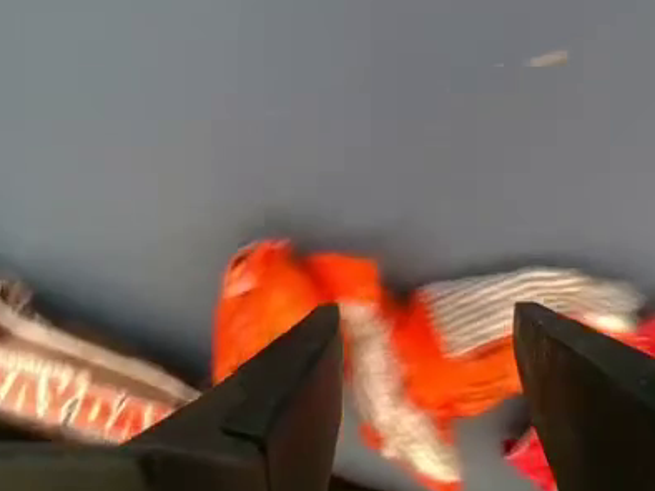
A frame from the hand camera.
(1) Determine how far the end effector tips are from the red-orange wrapper.
Solution: Around 3.5 cm to the red-orange wrapper.
(2) is the brown-wrapped candy more right than the gripper fingers
Yes or no?
Solution: No.
(3) How much more forward travel do the fingers need to be level with the brown-wrapped candy?
Solution: 2.8 cm.
(4) Wrist camera view: which way, up or down, to aim the gripper at the brown-wrapped candy?
Solution: In the picture, down.
